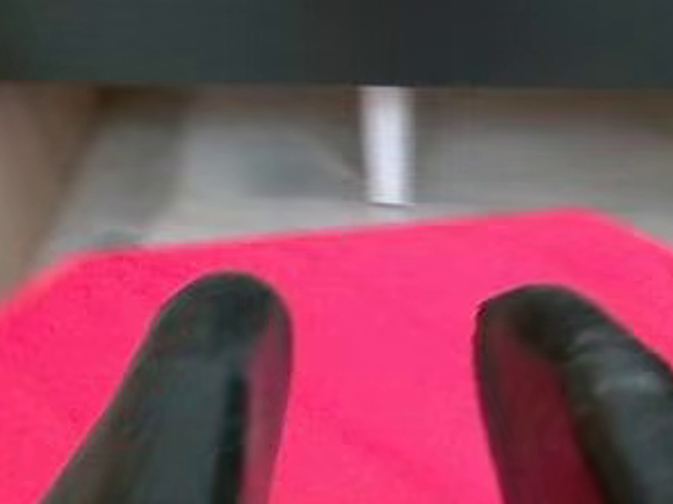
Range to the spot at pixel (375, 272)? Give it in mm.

approximately 329 millimeters

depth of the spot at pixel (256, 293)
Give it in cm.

approximately 8.9 centimeters

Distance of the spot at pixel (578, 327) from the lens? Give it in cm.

approximately 7.7 centimeters

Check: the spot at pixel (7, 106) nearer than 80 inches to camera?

yes

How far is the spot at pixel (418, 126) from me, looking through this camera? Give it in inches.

approximately 43.3 inches

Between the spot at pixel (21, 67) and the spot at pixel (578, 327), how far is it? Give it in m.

approximately 0.818 meters

